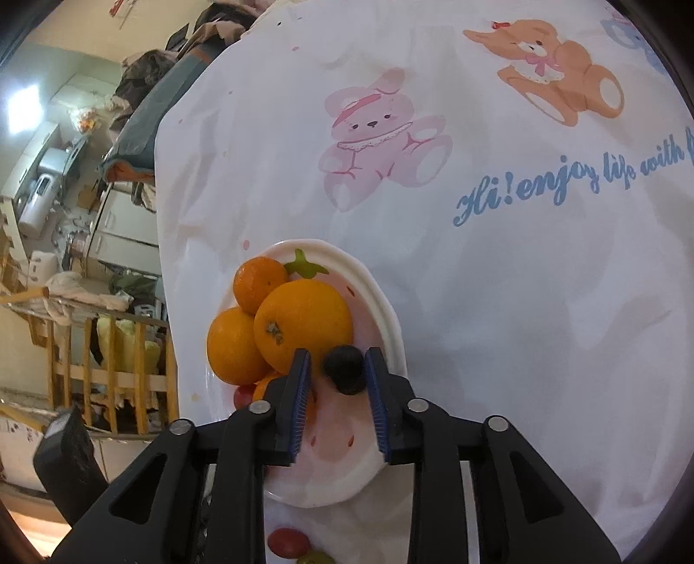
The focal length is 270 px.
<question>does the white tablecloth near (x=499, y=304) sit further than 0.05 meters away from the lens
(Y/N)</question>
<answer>Y</answer>
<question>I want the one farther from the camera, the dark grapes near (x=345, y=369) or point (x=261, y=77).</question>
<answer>point (x=261, y=77)</answer>
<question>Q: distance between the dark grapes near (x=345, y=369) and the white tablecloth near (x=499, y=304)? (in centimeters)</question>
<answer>8.5 centimeters</answer>
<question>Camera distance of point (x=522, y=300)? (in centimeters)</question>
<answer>10.2 centimeters</answer>
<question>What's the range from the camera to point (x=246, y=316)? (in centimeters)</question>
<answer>18.8 centimeters</answer>
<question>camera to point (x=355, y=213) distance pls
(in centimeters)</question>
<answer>18.3 centimeters</answer>
